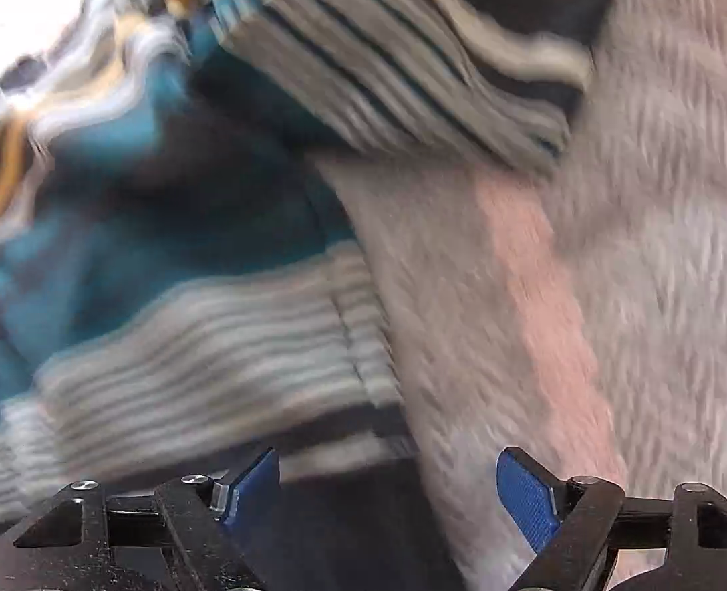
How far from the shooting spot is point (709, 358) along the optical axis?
0.108 m

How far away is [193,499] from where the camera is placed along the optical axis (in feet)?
0.268

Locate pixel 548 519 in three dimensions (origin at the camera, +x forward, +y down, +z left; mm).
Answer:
(81, 41, -34)

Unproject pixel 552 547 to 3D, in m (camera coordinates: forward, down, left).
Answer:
(0.064, 0.038, -0.028)

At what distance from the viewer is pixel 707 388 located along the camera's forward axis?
10.6cm

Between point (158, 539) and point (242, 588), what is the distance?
0.028m

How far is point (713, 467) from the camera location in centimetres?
9.9

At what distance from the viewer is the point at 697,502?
0.231 ft

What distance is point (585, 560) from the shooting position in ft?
0.196

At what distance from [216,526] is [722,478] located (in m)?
0.120

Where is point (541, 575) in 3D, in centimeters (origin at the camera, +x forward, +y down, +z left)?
(5.8, 3.8, -2.4)

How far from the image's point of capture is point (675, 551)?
57 millimetres

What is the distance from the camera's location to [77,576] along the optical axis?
0.054m

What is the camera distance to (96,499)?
77mm
